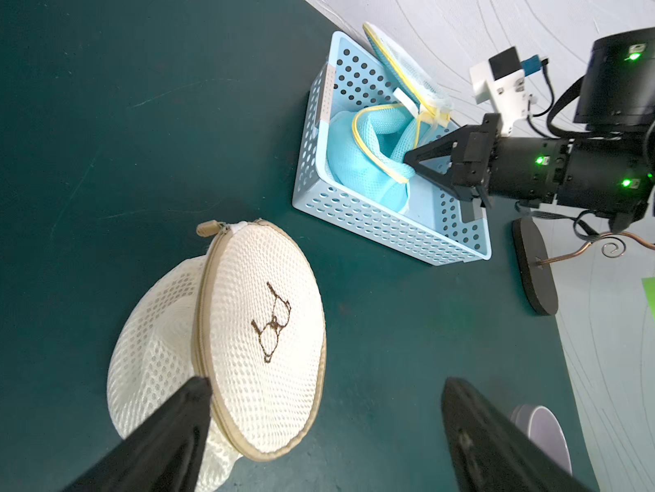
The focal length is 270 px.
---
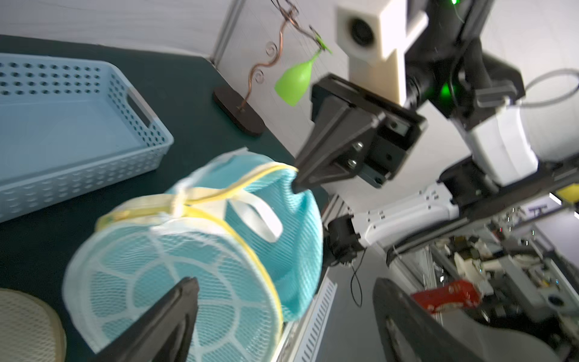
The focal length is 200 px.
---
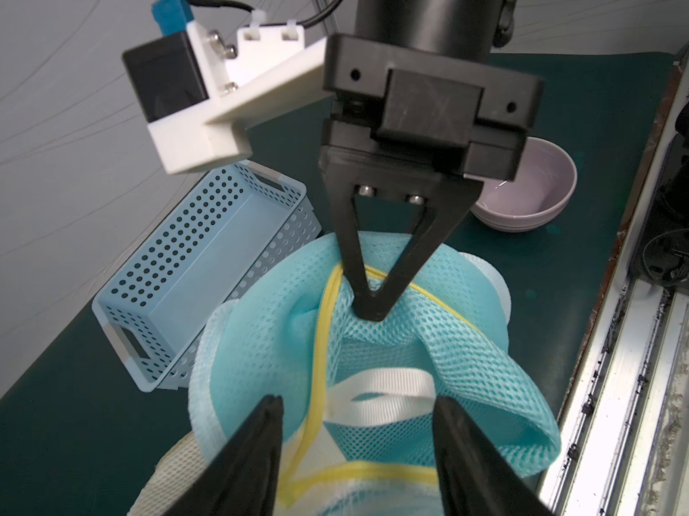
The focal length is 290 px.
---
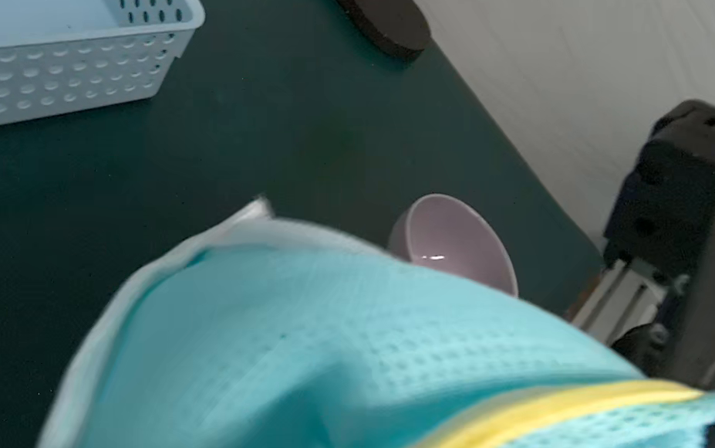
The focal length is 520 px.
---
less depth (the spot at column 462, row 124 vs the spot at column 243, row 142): The spot at column 243, row 142.
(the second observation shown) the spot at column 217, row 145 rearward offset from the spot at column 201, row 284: 430 mm.
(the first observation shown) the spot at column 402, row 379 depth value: 354 mm.
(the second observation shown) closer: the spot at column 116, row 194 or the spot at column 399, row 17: The spot at column 399, row 17.
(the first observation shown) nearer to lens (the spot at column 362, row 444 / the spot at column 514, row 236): The spot at column 362, row 444.
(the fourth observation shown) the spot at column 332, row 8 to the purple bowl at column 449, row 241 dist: 312 mm.
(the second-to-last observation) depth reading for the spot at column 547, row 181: 332 mm.
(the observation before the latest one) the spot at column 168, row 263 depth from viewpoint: 492 mm.
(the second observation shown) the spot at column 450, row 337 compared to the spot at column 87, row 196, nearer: The spot at column 450, row 337.
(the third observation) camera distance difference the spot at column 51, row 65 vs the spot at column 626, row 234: 141 mm.
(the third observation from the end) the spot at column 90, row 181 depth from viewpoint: 309 mm.
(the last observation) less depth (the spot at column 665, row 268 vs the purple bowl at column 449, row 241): The spot at column 665, row 268.
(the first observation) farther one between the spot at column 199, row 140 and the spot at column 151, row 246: The spot at column 199, row 140.
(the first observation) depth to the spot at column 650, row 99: 181 mm.
